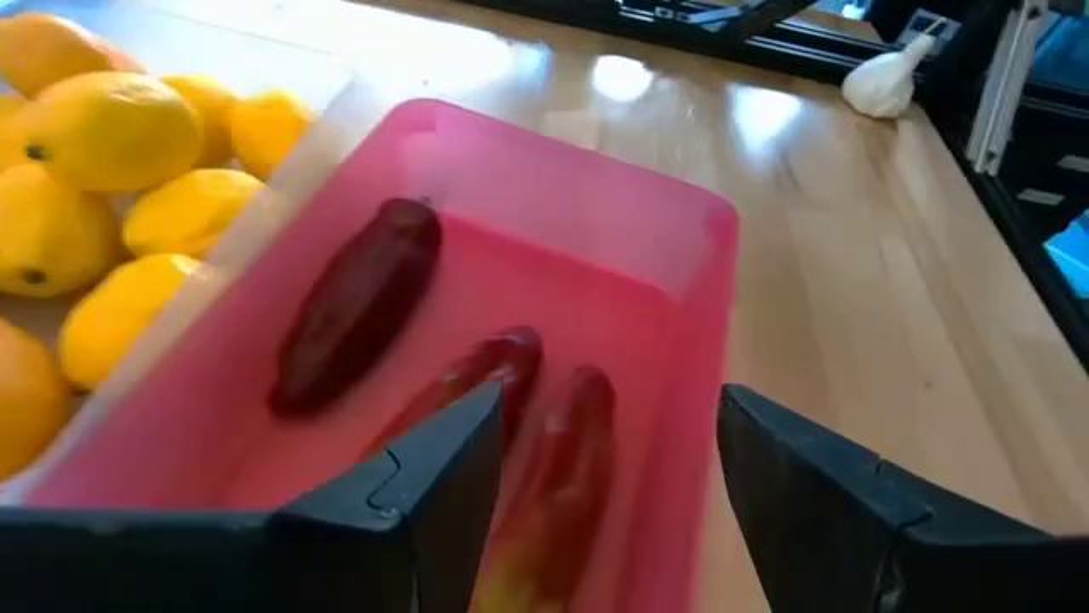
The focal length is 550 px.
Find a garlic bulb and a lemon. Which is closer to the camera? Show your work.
Garlic bulb: pixel (878, 85), depth ~ 48.7 cm
Lemon: pixel (114, 137), depth ~ 22.9 cm
Compare the depths: 22.9 < 48.7
Answer: lemon
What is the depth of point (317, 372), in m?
0.231
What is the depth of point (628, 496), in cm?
24.5
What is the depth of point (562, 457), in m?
0.218
